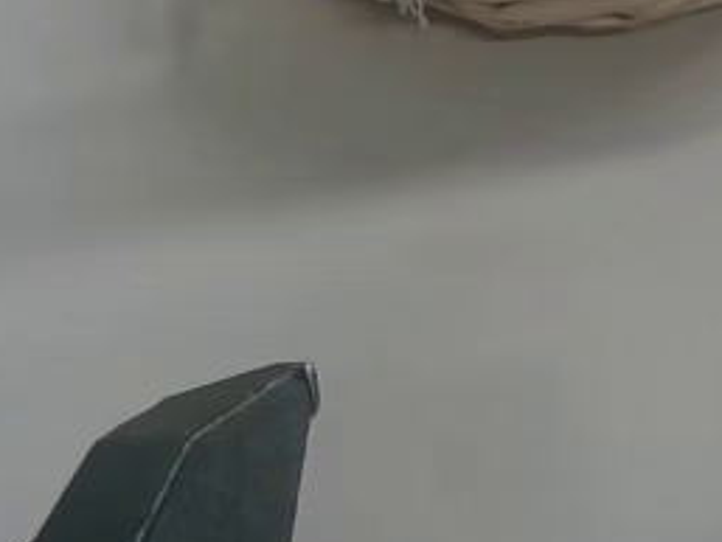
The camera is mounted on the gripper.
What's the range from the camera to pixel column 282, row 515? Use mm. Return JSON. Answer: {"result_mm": 94}
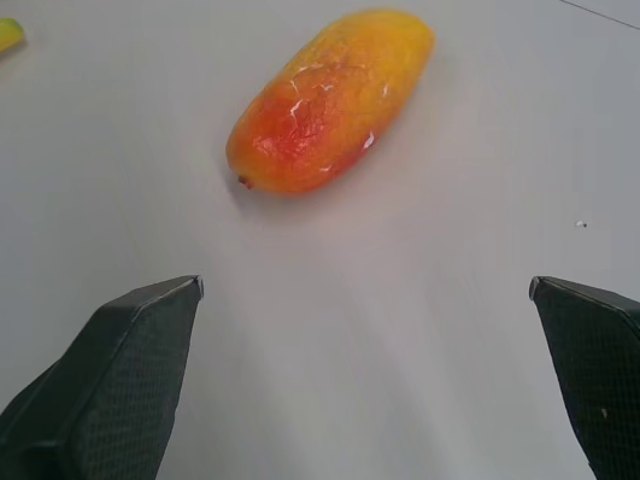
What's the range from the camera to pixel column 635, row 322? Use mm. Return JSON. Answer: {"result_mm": 69}
